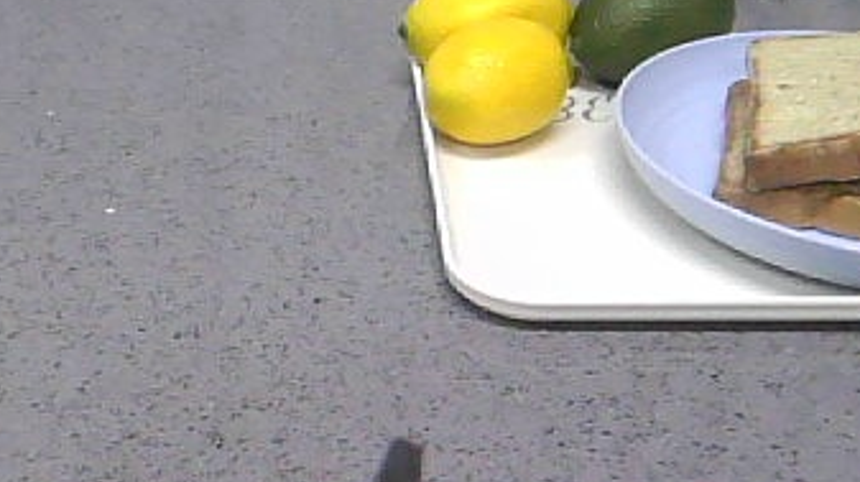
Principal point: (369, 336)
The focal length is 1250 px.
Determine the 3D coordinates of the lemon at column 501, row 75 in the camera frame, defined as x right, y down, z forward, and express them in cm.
(5.9, -11.7, 56.0)
